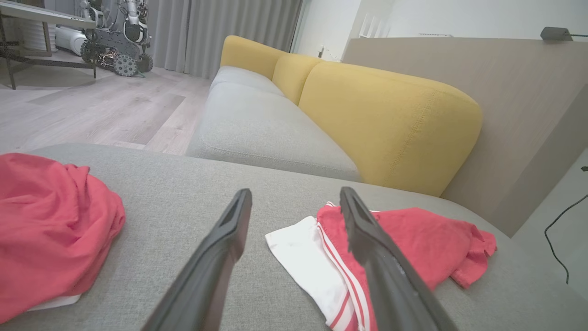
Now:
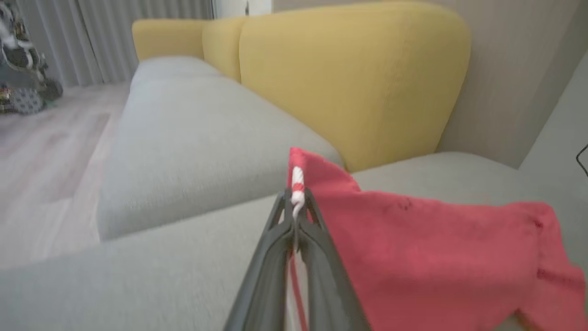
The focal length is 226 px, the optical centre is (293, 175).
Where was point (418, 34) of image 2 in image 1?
[439, 105]
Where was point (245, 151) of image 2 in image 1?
[295, 146]
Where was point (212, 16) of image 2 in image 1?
[289, 50]
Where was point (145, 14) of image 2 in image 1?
[237, 33]
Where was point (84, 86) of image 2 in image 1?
[168, 70]
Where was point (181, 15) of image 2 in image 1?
[264, 42]
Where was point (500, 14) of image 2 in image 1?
[507, 109]
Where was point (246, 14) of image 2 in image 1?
[319, 57]
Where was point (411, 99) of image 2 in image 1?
[423, 148]
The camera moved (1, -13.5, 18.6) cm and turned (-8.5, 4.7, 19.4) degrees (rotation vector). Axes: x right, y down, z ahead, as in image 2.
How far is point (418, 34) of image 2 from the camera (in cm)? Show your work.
In image 1: (439, 105)
Lens distortion: small
Without the rotation = (439, 105) rotated by (8.5, -4.7, -19.4) degrees = (386, 27)
Parallax in x = 386 - 418 = -32 px
Pixels from centre = 386 - 293 = 93 px
Depth = (focal length * move right - pixels from centre * move ahead) / parallax = (226 * 1 - 93 * 18.6) / (-32) = (226 - 1729.8) / (-32) = -1503.8 / (-32) = 47.0 cm
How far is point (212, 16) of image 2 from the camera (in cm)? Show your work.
In image 1: (289, 50)
Lens distortion: small
Without the rotation = (289, 50) rotated by (8.5, -4.7, -19.4) degrees = (217, 14)
Parallax in x = 217 - 212 = 5 px, too small to triangulate
Estimated depth: about 282.3 cm
